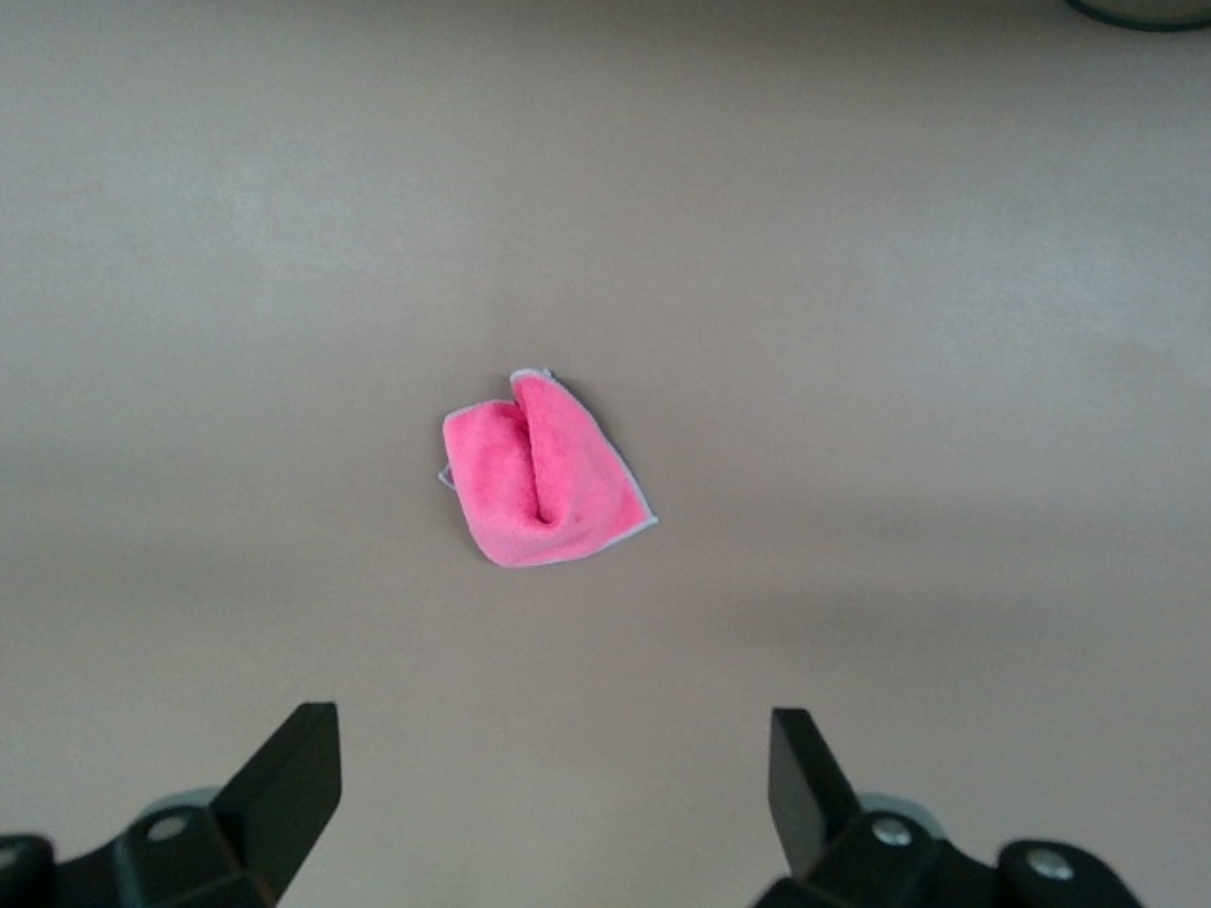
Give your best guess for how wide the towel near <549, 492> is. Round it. 12 cm.
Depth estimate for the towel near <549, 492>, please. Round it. 52 cm.
